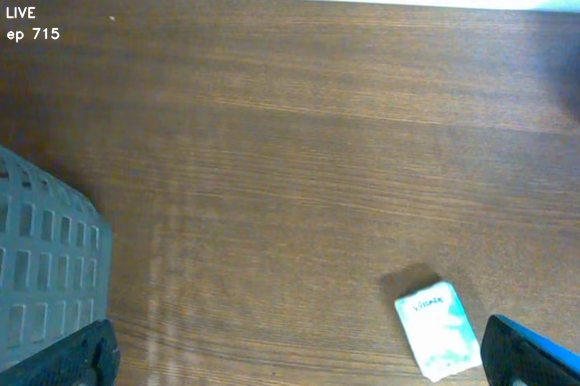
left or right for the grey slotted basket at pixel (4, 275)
Left
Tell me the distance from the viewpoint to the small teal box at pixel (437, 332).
33.2 centimetres
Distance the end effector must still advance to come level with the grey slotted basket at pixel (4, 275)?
12.5 centimetres
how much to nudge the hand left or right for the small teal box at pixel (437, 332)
Right 12.1 centimetres
